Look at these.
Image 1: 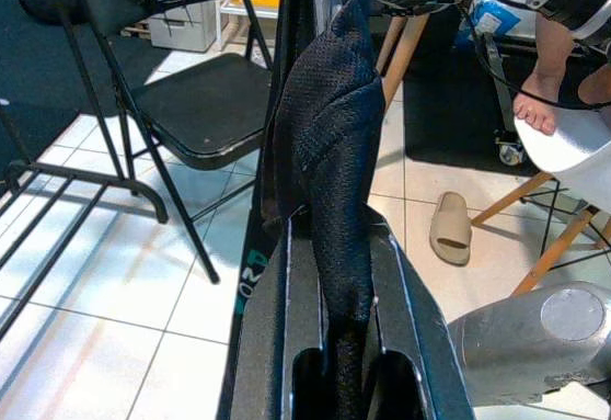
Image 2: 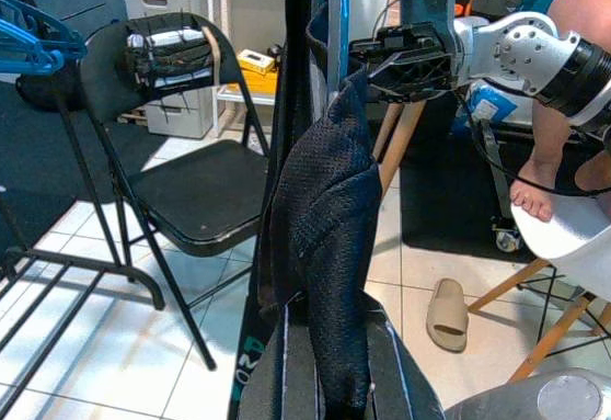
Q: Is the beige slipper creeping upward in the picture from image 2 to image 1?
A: yes
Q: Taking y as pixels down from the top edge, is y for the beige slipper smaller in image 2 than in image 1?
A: no
